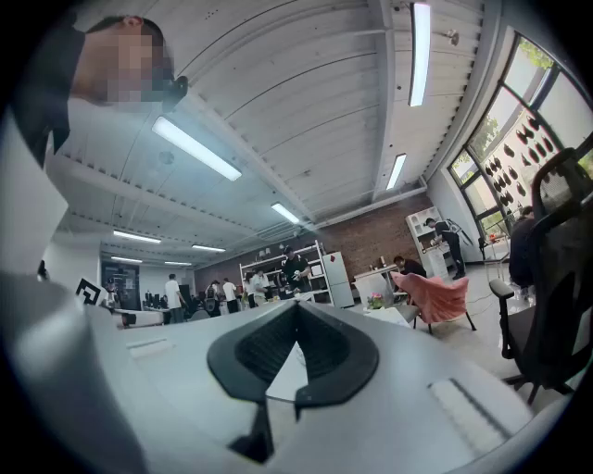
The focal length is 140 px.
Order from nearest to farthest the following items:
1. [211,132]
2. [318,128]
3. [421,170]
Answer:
1. [211,132]
2. [318,128]
3. [421,170]

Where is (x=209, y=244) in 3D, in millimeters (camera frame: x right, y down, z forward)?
(-3438, 467, 4747)

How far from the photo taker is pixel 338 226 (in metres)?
4.487

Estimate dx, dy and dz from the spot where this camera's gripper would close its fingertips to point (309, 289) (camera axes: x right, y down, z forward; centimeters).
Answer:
(18.2, 109.7, 259.4)

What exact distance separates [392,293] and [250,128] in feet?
9.121

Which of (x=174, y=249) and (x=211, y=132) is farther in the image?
(x=174, y=249)

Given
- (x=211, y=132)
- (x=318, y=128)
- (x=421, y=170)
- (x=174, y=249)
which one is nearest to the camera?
(x=211, y=132)

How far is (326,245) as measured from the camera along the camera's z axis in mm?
4510

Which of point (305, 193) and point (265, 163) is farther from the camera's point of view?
point (305, 193)

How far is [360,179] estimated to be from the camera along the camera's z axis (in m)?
3.075

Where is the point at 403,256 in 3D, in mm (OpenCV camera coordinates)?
(3044, 720, 3540)

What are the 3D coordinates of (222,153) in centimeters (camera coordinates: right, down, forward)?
(-111.3, -114.3, 169.4)

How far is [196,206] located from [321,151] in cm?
278.0

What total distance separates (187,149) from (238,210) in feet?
7.026

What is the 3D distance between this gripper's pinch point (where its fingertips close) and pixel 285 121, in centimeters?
202.7

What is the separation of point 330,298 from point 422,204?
4.106 m

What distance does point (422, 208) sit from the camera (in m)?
3.537

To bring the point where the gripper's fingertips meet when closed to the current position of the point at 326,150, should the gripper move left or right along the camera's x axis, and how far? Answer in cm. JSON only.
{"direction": "right", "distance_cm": 44.3}

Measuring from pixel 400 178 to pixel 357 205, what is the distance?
1.612 metres

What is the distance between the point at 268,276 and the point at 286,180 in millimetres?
3137

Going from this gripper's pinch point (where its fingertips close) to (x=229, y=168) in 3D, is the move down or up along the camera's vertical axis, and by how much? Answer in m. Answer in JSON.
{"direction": "up", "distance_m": 0.866}

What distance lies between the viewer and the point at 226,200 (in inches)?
107.21

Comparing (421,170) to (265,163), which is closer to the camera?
(265,163)

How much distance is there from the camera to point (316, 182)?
289.8cm

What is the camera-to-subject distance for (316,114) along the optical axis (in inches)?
57.73

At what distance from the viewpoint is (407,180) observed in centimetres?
347.8

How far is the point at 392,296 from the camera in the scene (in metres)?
1.503
